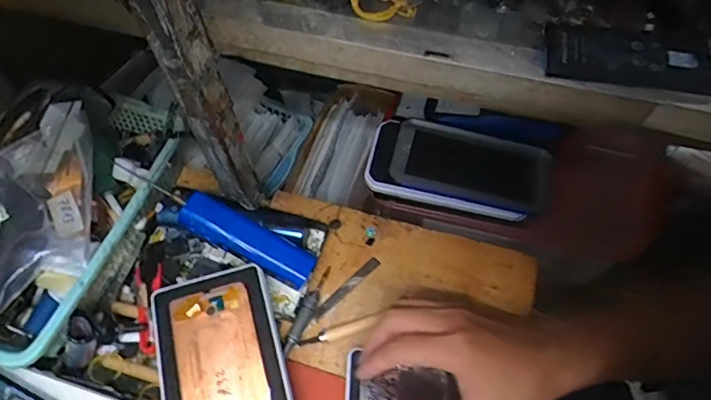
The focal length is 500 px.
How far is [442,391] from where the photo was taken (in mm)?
429

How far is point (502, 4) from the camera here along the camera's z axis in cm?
34.7

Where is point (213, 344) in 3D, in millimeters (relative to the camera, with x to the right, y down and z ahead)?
(-124, 126, 439)

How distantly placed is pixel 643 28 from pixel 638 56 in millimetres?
26

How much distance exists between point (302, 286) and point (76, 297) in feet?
0.63

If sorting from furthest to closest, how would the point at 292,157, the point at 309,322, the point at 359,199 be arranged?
the point at 292,157 → the point at 359,199 → the point at 309,322

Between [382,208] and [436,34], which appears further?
[382,208]

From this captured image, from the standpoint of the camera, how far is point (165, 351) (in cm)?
43.3

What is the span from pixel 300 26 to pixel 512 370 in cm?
28.4

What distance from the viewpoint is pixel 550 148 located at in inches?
21.32

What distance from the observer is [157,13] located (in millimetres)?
329

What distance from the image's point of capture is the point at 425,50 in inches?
13.25

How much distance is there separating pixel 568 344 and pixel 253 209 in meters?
0.33

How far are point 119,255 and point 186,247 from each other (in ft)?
0.21

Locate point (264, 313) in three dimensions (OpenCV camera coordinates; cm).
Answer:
(-8.1, 10.1, 45.1)

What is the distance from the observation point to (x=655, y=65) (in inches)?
11.93

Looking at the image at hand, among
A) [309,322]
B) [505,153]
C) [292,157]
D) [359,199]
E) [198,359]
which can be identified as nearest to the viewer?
[198,359]

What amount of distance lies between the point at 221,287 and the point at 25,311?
188 millimetres

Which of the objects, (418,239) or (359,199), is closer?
(418,239)

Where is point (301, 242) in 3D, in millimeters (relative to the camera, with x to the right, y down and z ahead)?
(-54, 42, 503)

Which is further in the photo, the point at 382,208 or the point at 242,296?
the point at 382,208

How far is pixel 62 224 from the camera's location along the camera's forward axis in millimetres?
471

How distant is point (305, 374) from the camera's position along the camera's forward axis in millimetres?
455
